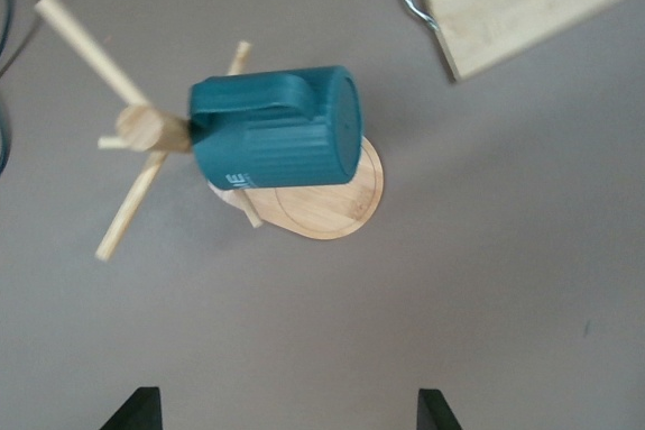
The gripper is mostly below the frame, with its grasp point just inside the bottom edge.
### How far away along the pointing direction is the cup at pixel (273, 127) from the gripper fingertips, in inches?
Still 4.5 inches.

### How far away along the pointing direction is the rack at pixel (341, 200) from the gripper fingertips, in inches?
Still 14.4 inches.

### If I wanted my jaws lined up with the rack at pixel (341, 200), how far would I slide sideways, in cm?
4.0 centimeters to the right, more or less.

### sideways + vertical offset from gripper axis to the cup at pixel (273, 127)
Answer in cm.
You'd move 1.6 centimeters to the left and 12.8 centimeters up.

